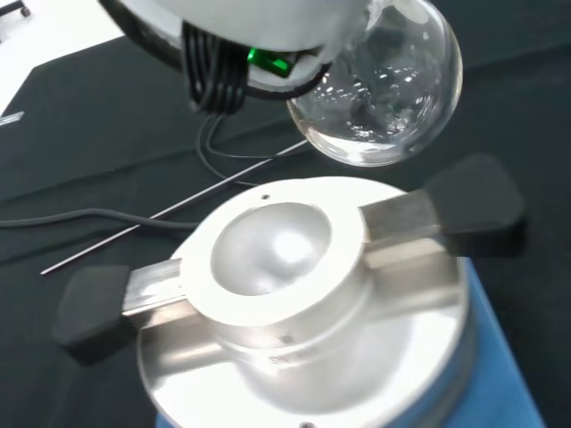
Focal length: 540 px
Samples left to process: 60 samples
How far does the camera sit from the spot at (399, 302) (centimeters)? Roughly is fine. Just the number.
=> 21
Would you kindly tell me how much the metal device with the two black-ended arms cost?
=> I'm sorry, but I can't tell its price from the photo.
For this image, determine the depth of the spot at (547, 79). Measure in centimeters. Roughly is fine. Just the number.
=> 44
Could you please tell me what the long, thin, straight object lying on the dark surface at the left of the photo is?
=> Rod
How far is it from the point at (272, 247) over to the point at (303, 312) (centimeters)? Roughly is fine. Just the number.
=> 5
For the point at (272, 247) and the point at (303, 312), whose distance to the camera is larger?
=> point at (272, 247)
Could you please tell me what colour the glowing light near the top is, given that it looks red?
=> Green
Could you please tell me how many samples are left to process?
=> 60 samples are left
